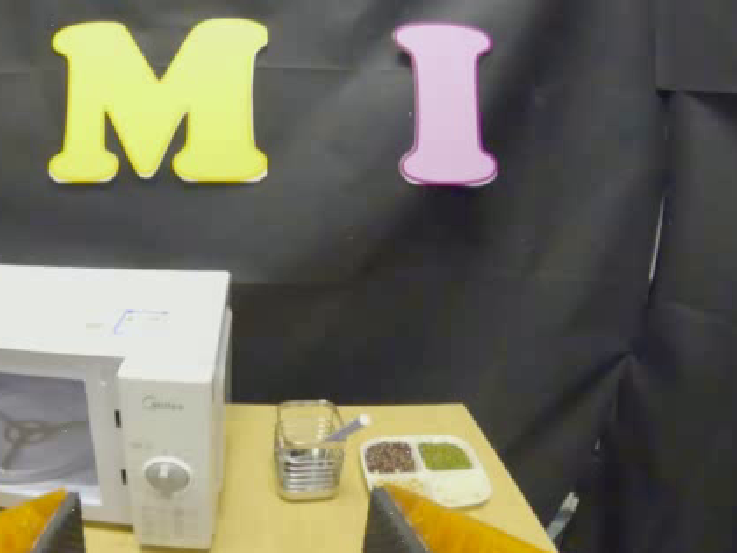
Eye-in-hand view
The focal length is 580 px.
Query: Tell me the distance from the camera to the white microwave oven at (127, 374). Answer in cm.
Result: It's about 41.9 cm away.
Query: Does pixel (209, 332) or pixel (608, 285) sit farther from the camera?
Result: Pixel (608, 285).
Query: So how far away from us is pixel (351, 487) in this picture (cm)?
Result: Its depth is about 66.7 cm.
Query: Hey, which is nearer the camera, pixel (569, 495) or pixel (479, 27)?
Result: It's pixel (479, 27).
